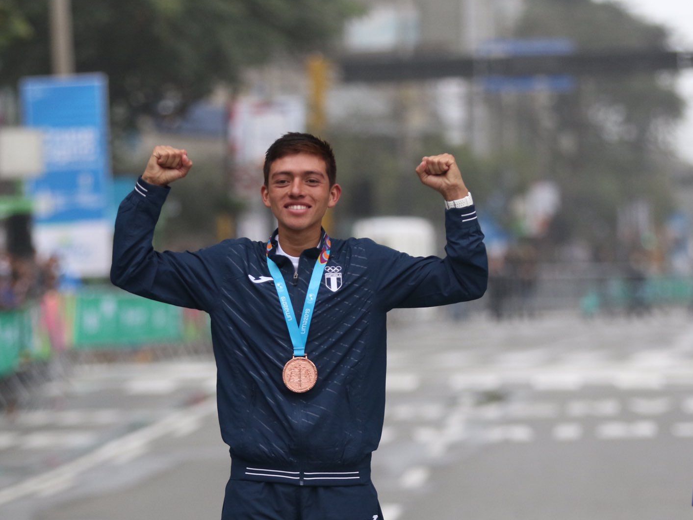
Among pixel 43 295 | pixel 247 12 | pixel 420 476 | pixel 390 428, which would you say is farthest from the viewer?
pixel 247 12

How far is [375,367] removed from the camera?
5.03m

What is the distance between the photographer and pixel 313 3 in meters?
39.6

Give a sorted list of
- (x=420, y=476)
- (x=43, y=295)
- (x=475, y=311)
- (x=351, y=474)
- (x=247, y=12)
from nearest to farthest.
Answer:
(x=351, y=474) → (x=420, y=476) → (x=43, y=295) → (x=247, y=12) → (x=475, y=311)

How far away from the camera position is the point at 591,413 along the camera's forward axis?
61.2 feet

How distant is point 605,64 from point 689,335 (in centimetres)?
2204

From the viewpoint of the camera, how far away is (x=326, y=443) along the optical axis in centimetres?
486

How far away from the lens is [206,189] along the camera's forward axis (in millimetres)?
44329

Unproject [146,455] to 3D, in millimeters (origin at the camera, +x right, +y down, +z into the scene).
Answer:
(-1840, 1798, 15631)

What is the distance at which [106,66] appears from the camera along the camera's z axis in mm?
38269

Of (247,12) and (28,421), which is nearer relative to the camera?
(28,421)

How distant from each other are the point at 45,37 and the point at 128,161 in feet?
31.8

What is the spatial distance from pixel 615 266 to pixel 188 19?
21528mm

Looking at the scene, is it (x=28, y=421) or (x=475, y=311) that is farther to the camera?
(x=475, y=311)

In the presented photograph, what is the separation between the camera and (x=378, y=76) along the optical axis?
195ft

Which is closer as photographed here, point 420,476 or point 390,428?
point 420,476

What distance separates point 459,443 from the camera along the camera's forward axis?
16.0 m

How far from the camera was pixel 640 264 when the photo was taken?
46.9 meters

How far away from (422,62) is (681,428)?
4237 cm

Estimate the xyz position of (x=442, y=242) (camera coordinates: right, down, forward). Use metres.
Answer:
(3.84, -0.72, 68.51)

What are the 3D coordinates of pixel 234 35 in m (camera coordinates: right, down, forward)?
(-2.51, -5.05, 38.06)

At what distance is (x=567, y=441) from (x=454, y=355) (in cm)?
1393

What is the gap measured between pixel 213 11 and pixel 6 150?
1355 centimetres
